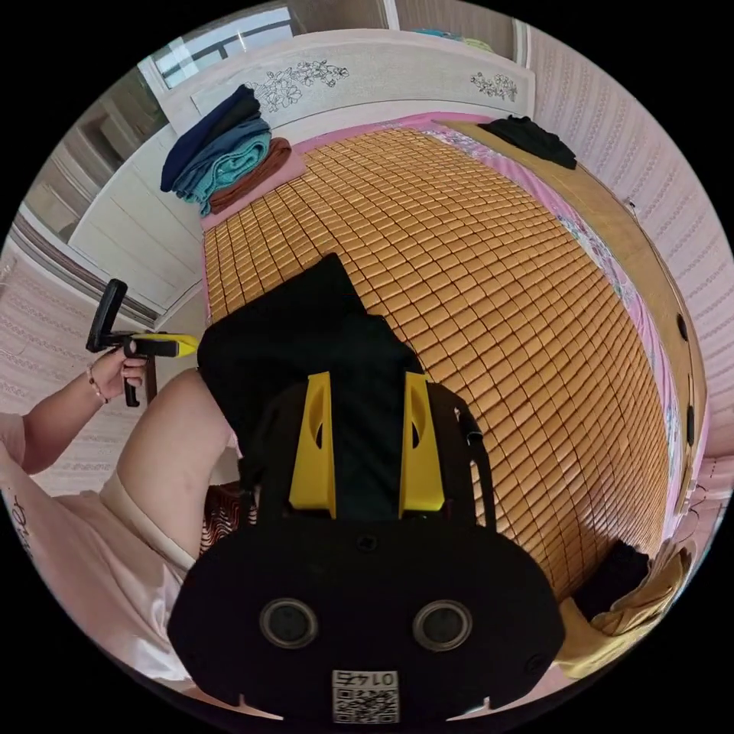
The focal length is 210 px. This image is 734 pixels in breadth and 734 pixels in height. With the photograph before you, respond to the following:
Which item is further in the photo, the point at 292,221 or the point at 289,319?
the point at 292,221

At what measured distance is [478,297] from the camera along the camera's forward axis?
314mm

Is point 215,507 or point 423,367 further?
point 215,507

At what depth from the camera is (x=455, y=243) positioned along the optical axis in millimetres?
337

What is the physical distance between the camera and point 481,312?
0.31 m

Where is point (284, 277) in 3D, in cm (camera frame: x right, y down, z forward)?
(-15.5, -18.0, 35.6)

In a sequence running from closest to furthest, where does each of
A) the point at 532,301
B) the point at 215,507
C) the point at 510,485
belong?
the point at 510,485 → the point at 532,301 → the point at 215,507

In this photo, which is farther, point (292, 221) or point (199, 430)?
point (292, 221)

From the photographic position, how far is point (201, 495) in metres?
0.29

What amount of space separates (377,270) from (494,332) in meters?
0.22

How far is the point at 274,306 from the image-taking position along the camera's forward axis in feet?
1.09

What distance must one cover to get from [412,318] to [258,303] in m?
0.27

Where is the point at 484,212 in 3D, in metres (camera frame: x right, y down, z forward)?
(0.262, -0.365, 0.357)

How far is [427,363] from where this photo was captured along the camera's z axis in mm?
297

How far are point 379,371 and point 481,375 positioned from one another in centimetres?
15.1

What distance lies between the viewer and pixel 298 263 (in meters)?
0.36

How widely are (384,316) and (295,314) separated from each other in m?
0.14

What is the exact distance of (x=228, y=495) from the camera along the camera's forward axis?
0.44m

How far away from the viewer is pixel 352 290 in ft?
1.08

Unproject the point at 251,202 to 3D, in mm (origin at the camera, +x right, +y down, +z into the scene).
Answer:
(-333, -490, 440)

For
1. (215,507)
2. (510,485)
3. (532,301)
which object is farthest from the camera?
(215,507)

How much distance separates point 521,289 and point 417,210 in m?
0.26

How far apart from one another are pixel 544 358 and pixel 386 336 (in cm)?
26.9
